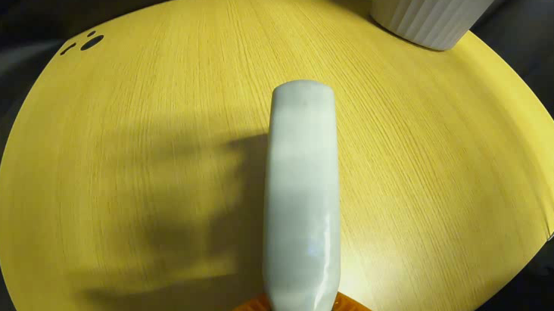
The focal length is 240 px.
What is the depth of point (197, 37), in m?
0.218
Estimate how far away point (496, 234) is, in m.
0.191
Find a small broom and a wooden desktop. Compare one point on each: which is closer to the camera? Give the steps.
Small broom: at (303, 200), depth ≈ 9.3 cm
Wooden desktop: at (132, 155), depth ≈ 16.9 cm
Compare the depths: 9.3 < 16.9
Closer: small broom
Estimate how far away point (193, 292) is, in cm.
14.7
